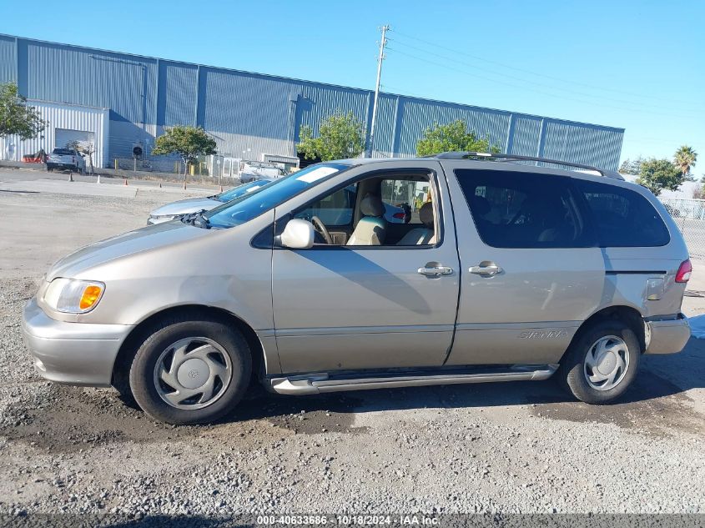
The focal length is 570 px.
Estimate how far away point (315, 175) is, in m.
4.324
